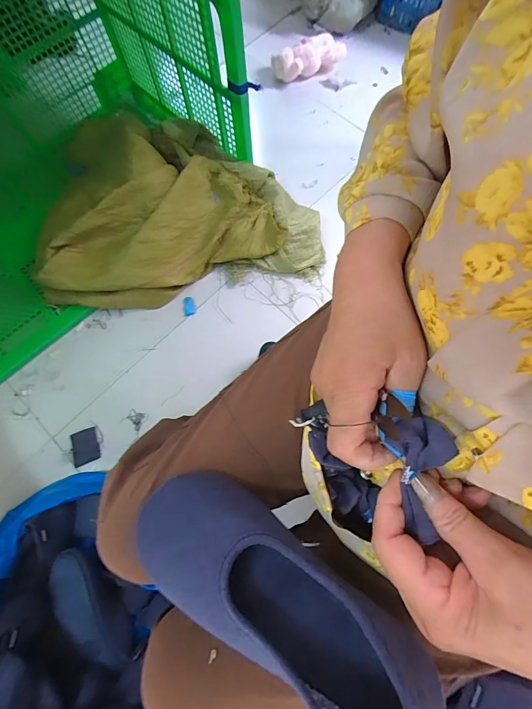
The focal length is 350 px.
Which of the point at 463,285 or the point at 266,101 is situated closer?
the point at 463,285

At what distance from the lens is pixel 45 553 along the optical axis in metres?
0.672

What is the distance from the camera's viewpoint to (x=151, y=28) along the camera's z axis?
33.65 inches

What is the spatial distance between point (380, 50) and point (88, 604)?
5.681 ft

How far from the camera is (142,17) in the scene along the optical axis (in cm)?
85.3

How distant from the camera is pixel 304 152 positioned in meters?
1.124

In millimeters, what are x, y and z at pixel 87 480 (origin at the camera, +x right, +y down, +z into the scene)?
(-374, 266, 739)

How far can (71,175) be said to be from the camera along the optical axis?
3.582 ft

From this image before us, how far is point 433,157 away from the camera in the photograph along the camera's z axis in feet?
0.861

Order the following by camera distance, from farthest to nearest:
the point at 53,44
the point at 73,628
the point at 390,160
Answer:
the point at 53,44
the point at 73,628
the point at 390,160

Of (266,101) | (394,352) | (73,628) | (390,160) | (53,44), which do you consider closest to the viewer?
(394,352)

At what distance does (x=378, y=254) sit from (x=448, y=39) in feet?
0.415

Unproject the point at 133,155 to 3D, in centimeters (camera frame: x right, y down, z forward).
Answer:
(-31.0, -46.7, 82.5)

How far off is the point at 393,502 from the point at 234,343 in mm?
695

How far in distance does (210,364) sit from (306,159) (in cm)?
73.5

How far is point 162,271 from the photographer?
858mm

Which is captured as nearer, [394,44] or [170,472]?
[170,472]

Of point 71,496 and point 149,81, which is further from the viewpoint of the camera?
point 149,81

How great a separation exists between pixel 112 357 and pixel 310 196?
739 mm

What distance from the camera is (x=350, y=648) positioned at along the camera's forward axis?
10.52 inches

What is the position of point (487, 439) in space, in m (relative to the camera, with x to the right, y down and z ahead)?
(0.112, 0.043, 0.177)

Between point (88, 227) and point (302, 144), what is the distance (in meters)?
0.724

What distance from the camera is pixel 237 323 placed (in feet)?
2.944
